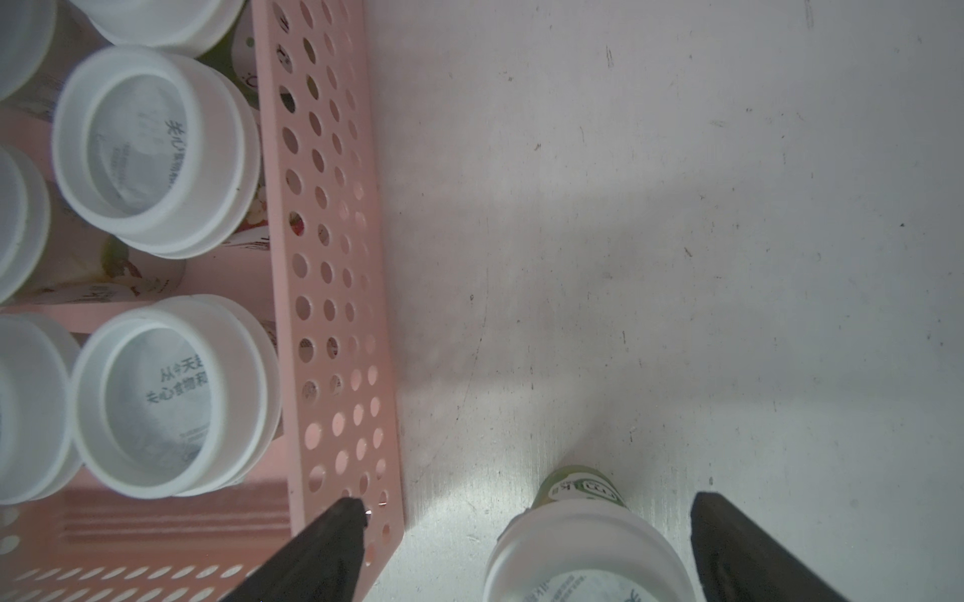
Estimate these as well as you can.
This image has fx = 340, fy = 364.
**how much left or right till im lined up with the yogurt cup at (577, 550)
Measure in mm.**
16 millimetres to the right.

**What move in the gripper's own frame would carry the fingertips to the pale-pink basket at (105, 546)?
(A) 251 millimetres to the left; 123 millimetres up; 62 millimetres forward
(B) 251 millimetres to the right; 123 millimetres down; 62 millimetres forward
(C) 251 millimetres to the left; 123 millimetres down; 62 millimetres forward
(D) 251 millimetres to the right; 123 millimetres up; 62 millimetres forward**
(C) 251 millimetres to the left; 123 millimetres down; 62 millimetres forward

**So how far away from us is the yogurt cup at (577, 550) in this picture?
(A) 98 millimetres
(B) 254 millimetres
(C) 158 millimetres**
(A) 98 millimetres

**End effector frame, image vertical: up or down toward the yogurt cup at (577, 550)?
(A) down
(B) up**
(A) down

